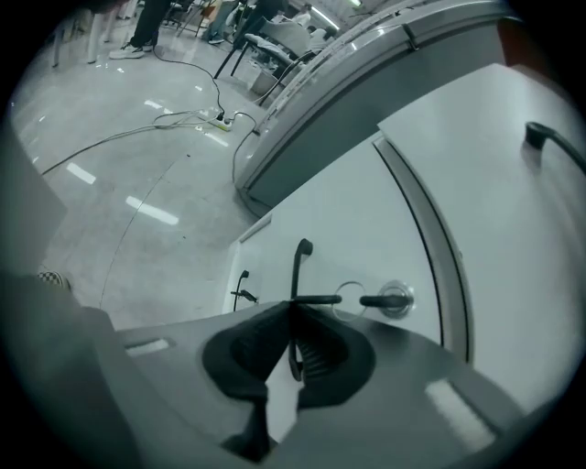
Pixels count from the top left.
**what is distance of the handle near column 296, row 271 to the camera
[inches]**
5.0 in.

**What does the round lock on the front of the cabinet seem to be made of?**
The round lock seems to be made of shiny metal.

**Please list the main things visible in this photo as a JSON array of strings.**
["gripper", "white cabinet", "dark handles", "key in a lock", "key ring", "glossy floor", "cables", "power strip", "chair", "shoes", "people's legs"]

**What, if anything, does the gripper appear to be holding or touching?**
The gripper's fingers appear to be at or around a dark handle on the white cabinet, although it is not clear whether they are gripping it.

**What's the camera depth reading for the point at column 347, row 125 (inches)?**
10.8 in.

